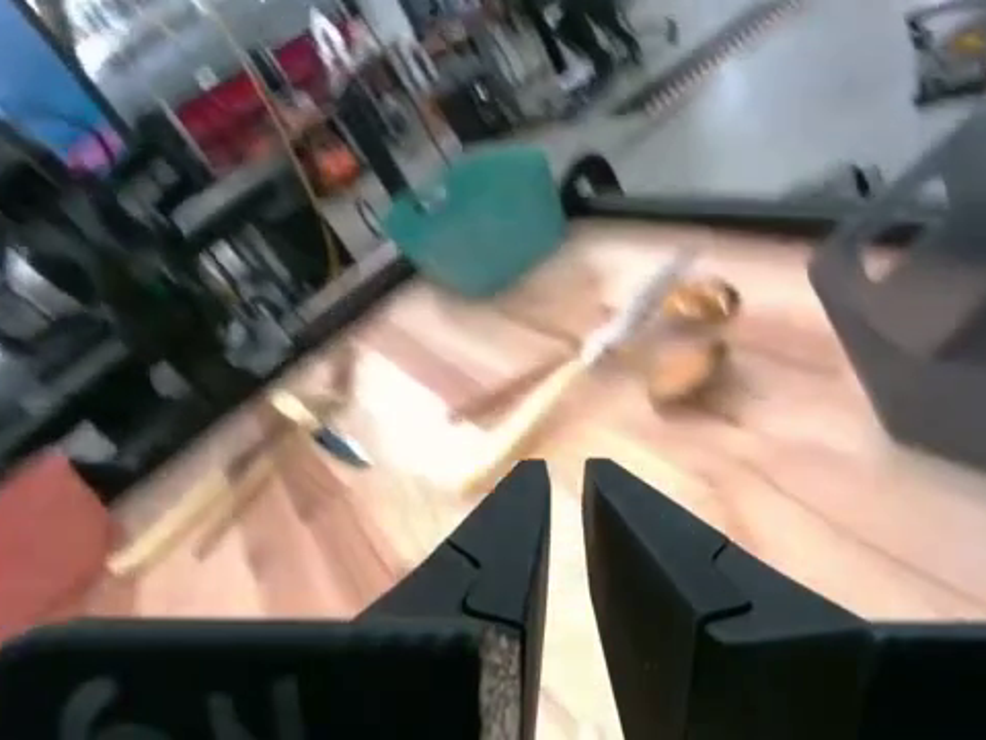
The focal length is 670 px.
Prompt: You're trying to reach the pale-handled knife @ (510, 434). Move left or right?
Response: Left

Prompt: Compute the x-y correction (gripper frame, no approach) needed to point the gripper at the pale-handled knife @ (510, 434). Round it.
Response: Left by 1 cm, then down by 13 cm

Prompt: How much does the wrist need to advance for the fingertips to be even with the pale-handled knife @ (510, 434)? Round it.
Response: 28 cm

